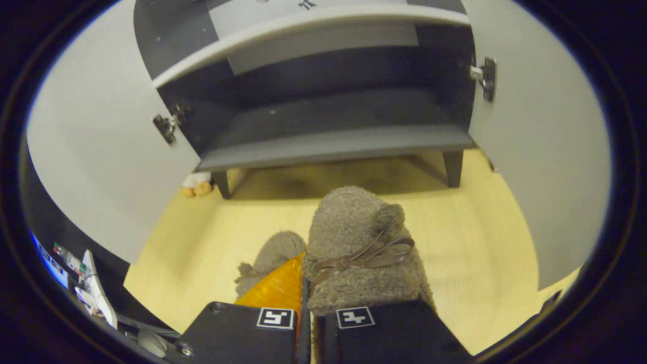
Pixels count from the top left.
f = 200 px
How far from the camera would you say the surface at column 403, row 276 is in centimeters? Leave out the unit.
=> 9.0
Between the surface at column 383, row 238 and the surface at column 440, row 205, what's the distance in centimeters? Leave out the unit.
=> 24.7
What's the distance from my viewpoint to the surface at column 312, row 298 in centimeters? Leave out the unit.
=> 8.8
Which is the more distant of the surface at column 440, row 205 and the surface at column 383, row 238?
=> surface at column 440, row 205
